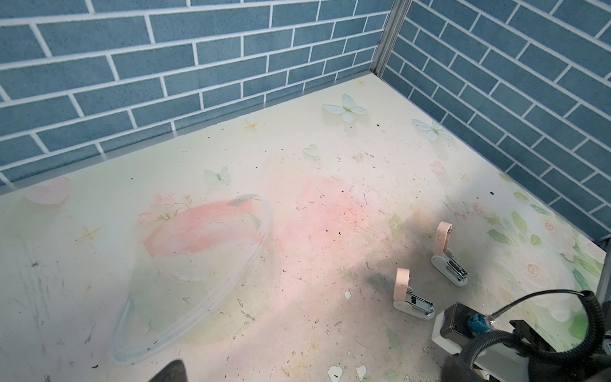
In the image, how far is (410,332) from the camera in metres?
0.351

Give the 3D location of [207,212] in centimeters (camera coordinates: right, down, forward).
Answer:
(-15.4, 3.4, 41.2)

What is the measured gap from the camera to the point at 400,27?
769 millimetres

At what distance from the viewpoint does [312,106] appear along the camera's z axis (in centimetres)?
64.5

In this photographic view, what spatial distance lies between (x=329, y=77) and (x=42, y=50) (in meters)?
0.575

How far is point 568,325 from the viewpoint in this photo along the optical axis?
405 millimetres

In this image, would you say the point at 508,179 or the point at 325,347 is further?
the point at 508,179

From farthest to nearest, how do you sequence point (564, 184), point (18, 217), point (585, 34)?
point (564, 184)
point (585, 34)
point (18, 217)

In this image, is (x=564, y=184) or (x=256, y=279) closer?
(x=256, y=279)

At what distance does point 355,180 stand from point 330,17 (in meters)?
0.361

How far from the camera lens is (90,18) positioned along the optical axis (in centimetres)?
35.8

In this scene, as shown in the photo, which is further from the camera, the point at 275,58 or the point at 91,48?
the point at 275,58

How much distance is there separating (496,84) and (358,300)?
0.609 metres

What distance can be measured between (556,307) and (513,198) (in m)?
0.238

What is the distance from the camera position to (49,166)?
425 millimetres

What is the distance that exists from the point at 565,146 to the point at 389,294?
0.548m

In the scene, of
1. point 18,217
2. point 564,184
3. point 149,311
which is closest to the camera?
point 149,311

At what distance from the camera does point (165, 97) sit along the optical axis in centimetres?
48.3

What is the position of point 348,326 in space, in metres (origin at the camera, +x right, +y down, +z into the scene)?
(0.061, 0.177, 0.341)

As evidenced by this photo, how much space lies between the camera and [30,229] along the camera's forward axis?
0.348 metres

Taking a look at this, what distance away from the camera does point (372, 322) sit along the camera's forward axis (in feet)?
1.149

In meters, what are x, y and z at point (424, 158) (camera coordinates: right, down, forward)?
(0.278, -0.067, 0.606)

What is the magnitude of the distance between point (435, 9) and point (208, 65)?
57.9 cm
